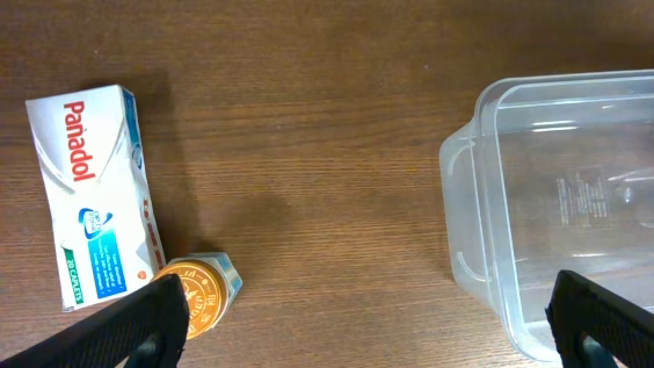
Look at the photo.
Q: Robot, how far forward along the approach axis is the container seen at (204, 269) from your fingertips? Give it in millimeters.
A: approximately 77 millimeters
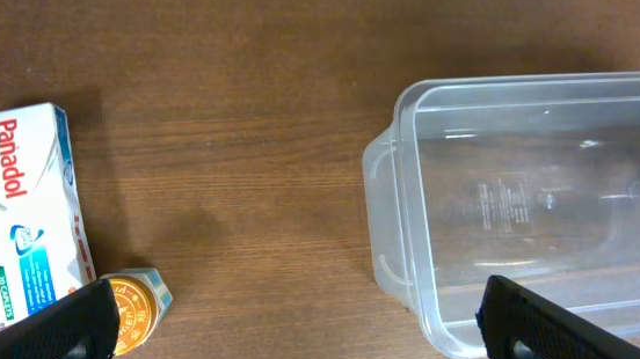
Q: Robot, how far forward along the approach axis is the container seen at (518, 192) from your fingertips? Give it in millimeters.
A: approximately 185 millimeters
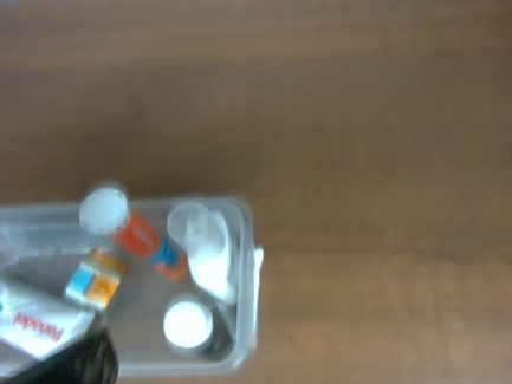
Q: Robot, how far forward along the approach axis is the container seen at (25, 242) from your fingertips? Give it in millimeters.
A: approximately 269 millimeters
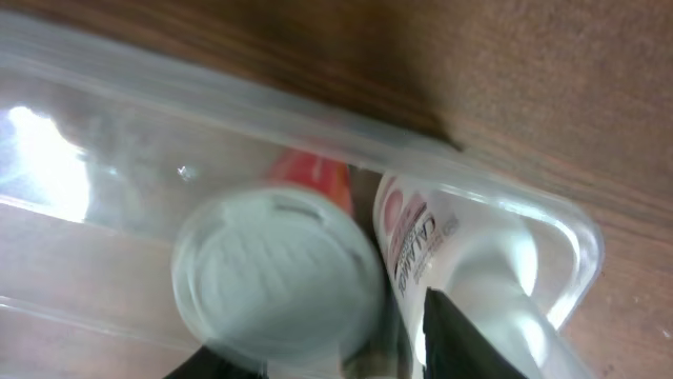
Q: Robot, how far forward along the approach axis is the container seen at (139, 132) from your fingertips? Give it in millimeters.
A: approximately 117 millimeters
